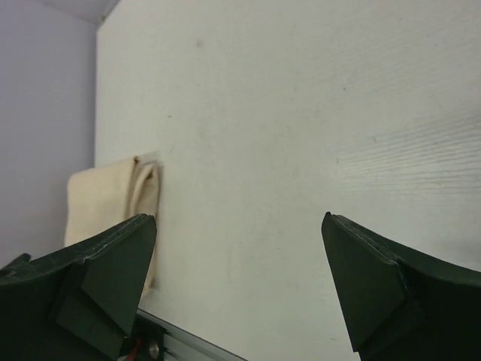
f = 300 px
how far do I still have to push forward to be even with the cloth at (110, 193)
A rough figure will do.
10 inches
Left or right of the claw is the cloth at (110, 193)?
left
